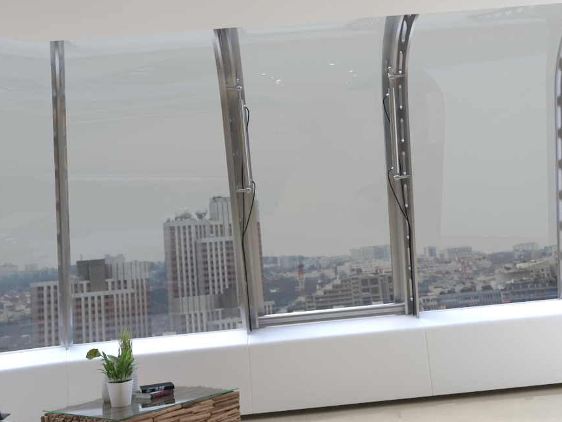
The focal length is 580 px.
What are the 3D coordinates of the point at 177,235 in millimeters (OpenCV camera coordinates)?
(-959, 226, 5395)

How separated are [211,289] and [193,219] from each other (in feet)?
2.24

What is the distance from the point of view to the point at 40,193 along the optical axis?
17.1 feet

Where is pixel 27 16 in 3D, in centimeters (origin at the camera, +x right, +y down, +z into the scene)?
(-160, -122, 368)

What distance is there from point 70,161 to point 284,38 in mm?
2210

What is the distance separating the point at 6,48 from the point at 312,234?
9.86 ft

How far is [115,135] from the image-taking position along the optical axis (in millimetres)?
5248

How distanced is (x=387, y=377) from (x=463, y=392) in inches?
26.3

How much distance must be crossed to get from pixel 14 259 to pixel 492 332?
13.9 ft

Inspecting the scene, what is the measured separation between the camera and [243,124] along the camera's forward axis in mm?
4955

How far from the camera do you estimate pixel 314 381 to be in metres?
4.96

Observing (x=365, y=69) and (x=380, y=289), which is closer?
(x=365, y=69)

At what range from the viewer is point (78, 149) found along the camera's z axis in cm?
526

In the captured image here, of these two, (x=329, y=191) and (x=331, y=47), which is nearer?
(x=331, y=47)

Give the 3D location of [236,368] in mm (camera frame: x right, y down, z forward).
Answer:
(-378, 1340, 4981)

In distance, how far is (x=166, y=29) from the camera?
13.1ft

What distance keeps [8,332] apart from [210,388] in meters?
2.23

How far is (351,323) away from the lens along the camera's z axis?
5.26 m

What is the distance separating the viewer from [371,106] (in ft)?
17.2

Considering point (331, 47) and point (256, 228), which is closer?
point (331, 47)

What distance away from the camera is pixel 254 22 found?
3996 millimetres
